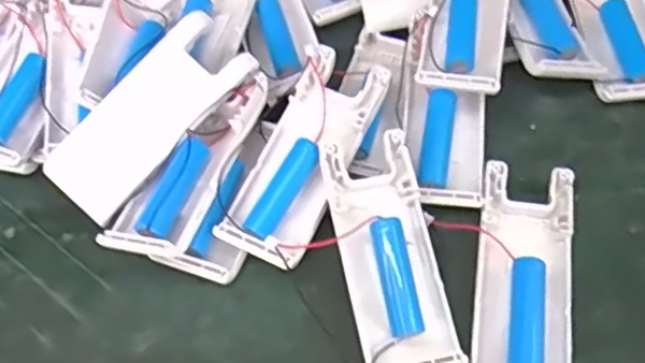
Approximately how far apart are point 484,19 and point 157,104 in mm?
163

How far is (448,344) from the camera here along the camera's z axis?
0.921 feet

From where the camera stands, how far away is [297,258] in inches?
11.70

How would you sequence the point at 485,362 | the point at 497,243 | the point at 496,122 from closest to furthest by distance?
the point at 485,362 < the point at 497,243 < the point at 496,122

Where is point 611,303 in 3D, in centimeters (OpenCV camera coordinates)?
(12.3, 5.2, 29.0)

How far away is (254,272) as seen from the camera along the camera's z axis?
310 millimetres

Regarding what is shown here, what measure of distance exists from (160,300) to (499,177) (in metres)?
0.16

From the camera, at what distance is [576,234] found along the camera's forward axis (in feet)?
1.00

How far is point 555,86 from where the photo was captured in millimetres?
348

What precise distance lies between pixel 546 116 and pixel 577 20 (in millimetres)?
59

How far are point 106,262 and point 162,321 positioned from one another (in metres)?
0.04

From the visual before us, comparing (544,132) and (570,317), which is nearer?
(570,317)

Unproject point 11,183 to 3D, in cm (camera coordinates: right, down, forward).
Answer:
(-15.7, 0.1, 34.3)

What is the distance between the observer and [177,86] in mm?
310

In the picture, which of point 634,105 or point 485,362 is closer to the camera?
point 485,362

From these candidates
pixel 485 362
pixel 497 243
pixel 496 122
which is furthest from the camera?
pixel 496 122

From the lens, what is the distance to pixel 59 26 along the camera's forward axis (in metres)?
0.35

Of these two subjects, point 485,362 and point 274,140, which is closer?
point 485,362

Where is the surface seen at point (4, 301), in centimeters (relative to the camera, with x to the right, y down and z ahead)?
(-14.3, 5.4, 30.7)

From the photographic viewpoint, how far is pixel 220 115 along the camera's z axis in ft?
1.07

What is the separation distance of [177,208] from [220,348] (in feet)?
0.21

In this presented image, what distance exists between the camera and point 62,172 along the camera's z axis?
310 mm
